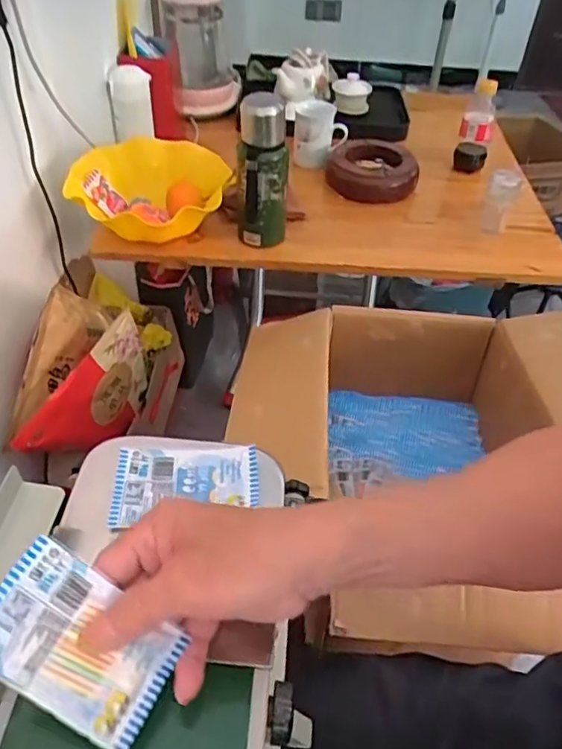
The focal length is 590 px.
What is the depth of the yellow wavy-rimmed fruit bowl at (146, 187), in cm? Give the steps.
Edges: (63, 185), (222, 197)
Actual size across the line of sight: about 26.3 cm
Apparent size = sqrt((222 - 63)^2 + (197 - 185)^2) = 159 px
Distance from the camera = focal length * actual size / apparent size = 590 * 26.3 / 159 = 97.6 cm
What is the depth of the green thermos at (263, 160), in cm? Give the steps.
Edges: (263, 91), (263, 248)
Actual size across the line of sight: about 24.0 cm
Apparent size = 248 - 91 = 157 px
Distance from the camera = focal length * actual size / apparent size = 590 * 24.0 / 157 = 90.2 cm
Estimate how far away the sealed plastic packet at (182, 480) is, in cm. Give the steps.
Edges: (112, 490), (259, 487)
Actual size across the line of sight: about 10.9 cm
Apparent size = sqrt((259 - 112)^2 + (490 - 487)^2) = 147 px
Distance from the camera = focal length * actual size / apparent size = 590 * 10.9 / 147 = 43.7 cm
